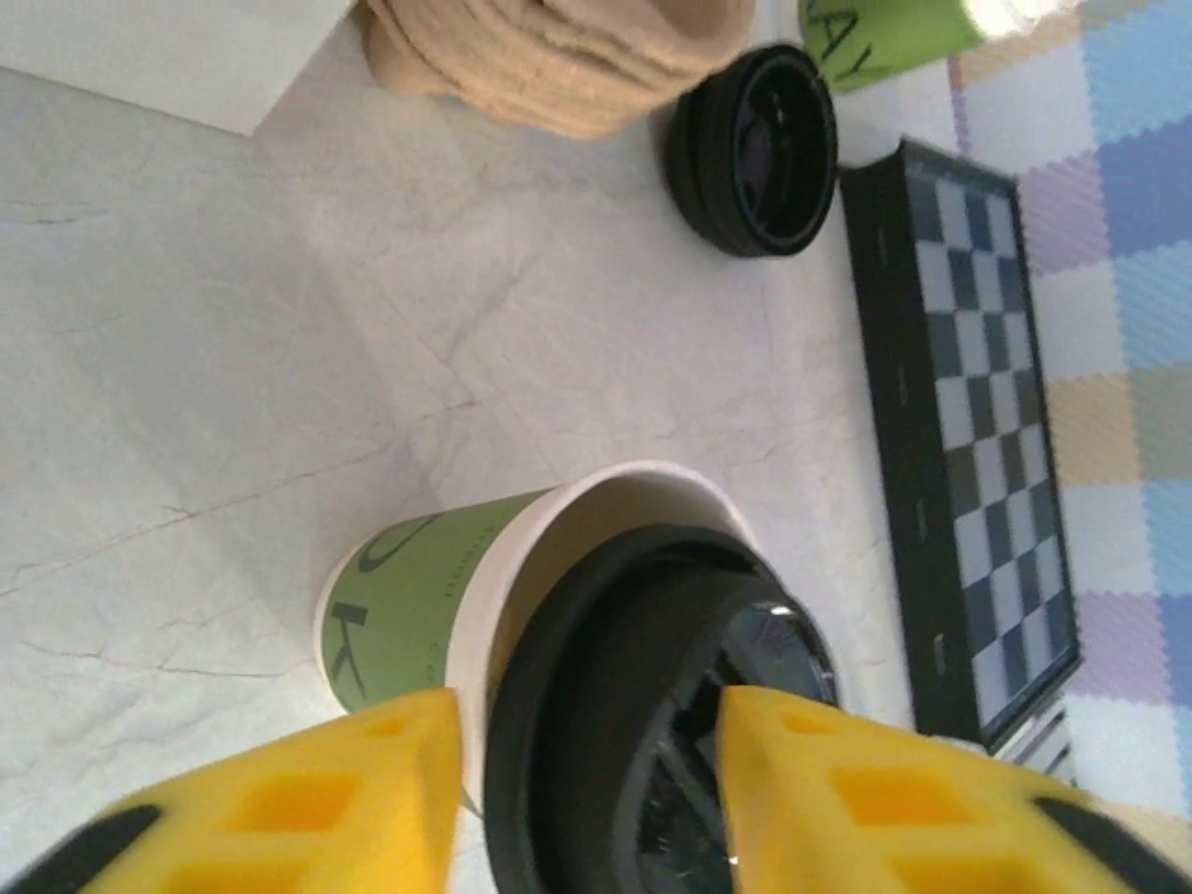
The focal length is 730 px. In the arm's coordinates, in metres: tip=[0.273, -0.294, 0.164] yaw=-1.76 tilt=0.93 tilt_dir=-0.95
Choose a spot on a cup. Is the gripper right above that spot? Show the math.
Cup: at (429, 606)
Where the gripper would land: (226, 647)
Error right in the picture: about 0.014 m
Error up in the picture: about 0.012 m
Picture right, in the arm's axes = (cos(yaw), sin(yaw)) = (cos(-1.76), sin(-1.76)) = (-0.188, -0.982)
Picture up, in the arm's axes = (-sin(yaw), cos(yaw)) = (0.982, -0.188)
Move = error right * picture right + error up * picture up = 0.014 * (-0.188, -0.982) + 0.012 * (0.982, -0.188) = (0.009, -0.016) m
Goal = tip + move = (0.273, -0.294) + (0.009, -0.016) = (0.282, -0.310) m
Distance to move = sqrt(0.009^2 + (-0.016)^2) = 0.018 m
Lined up (within 0.02 m)? 0.018 < 0.02, so yes
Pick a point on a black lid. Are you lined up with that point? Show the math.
Black lid: at (602, 792)
Where the gripper would land: (226, 647)
Error right in the picture: about 0.017 m
Error up in the picture: about -0.015 m
Picture right, in the arm's axes = (cos(yaw), sin(yaw)) = (cos(-1.76), sin(-1.76)) = (-0.188, -0.982)
Picture up, in the arm's axes = (-sin(yaw), cos(yaw)) = (0.982, -0.188)
Move = error right * picture right + error up * picture up = 0.017 * (-0.188, -0.982) + (-0.015) * (0.982, -0.188) = (-0.018, -0.014) m
Goal = tip + move = (0.273, -0.294) + (-0.018, -0.014) = (0.255, -0.308) m
Distance to move = sqrt((-0.018)^2 + (-0.014)^2) = 0.023 m
Lined up (within 0.02 m)? 0.023 >= 0.02, so no
